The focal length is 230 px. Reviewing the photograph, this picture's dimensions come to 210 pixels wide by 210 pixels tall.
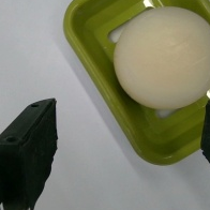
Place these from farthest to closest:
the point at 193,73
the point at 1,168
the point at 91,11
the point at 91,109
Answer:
the point at 91,109 → the point at 91,11 → the point at 193,73 → the point at 1,168

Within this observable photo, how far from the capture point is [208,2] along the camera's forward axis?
14.6 cm

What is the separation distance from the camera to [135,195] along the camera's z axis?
0.185m

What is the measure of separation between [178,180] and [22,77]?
151mm

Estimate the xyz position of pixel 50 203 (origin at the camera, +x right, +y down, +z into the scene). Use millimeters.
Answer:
(-44, 80, 192)

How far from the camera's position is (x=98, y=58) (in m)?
0.166

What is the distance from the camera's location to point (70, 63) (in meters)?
0.190

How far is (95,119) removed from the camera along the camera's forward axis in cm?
18.8

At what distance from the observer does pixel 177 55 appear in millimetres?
136

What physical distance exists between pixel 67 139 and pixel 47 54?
0.237ft

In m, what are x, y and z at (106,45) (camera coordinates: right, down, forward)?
(0.001, -0.046, 0.177)

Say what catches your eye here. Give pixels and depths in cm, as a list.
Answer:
- green soap dish [94,16]: 17.2 cm
- cream round soap [166,56]: 13.7 cm

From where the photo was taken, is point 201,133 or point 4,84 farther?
point 4,84

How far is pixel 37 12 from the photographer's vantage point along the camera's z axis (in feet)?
0.633

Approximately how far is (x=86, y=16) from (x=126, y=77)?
59mm

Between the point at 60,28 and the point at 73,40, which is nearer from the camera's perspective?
the point at 73,40

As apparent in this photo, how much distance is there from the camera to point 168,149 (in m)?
0.156

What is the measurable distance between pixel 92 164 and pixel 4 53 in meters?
0.119
